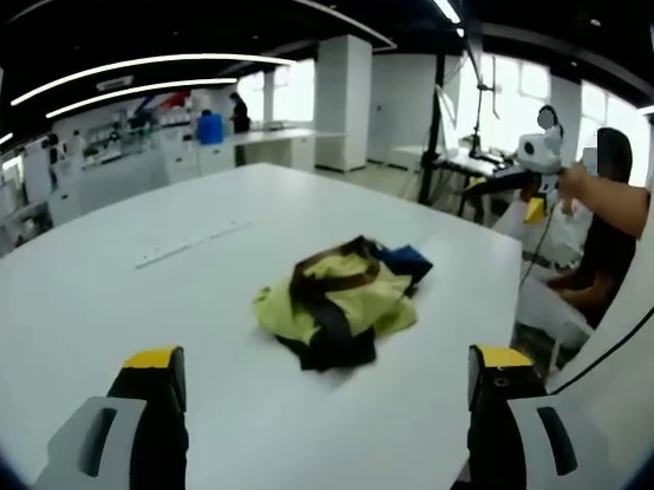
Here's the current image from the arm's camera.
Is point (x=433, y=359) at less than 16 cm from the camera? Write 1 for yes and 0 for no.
0

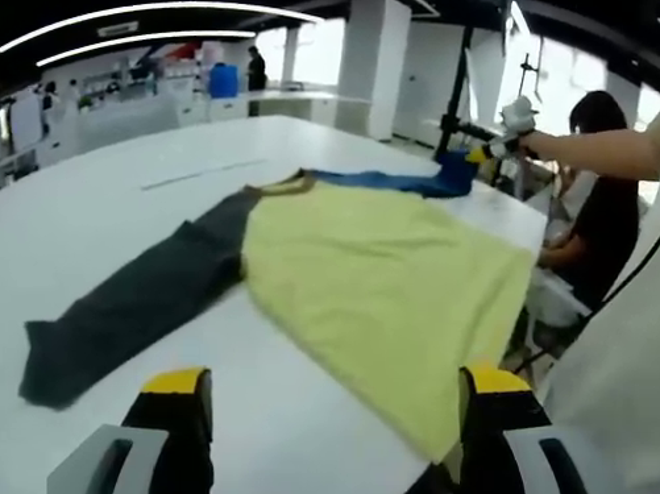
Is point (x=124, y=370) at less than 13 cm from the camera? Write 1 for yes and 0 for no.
0

